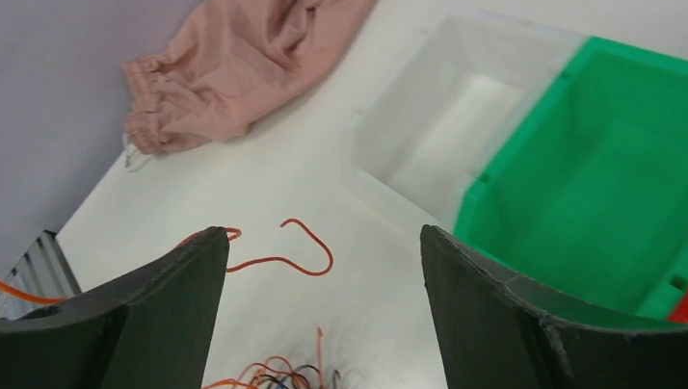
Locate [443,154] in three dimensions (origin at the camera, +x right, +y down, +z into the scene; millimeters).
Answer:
(91, -37, 386)

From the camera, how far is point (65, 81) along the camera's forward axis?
56.0 centimetres

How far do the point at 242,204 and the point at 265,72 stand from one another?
156mm

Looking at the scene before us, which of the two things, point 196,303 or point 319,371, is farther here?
point 319,371

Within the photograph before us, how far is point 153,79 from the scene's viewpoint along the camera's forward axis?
59.0 centimetres

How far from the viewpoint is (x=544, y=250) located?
0.317m

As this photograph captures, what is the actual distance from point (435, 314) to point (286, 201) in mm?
325

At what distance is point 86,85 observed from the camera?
1.905 feet

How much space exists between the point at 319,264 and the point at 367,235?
0.178 feet

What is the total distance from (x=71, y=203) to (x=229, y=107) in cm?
36.3

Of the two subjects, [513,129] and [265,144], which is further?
[265,144]

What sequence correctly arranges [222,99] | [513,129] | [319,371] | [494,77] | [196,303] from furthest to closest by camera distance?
1. [222,99]
2. [494,77]
3. [319,371]
4. [513,129]
5. [196,303]

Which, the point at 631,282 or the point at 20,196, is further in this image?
the point at 20,196

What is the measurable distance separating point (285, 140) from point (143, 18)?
12.65 inches

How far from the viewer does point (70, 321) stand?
0.064m

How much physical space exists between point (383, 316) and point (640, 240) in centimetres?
19.4

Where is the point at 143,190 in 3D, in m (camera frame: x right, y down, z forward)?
(-0.278, -0.006, 0.562)

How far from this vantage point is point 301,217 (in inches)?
16.85

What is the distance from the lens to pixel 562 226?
0.318m

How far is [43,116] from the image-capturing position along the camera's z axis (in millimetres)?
561

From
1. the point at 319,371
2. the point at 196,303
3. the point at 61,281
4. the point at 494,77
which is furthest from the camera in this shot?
the point at 61,281

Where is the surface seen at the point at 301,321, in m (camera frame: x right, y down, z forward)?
(-0.040, 0.116, 0.381)

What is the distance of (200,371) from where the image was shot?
0.119 m
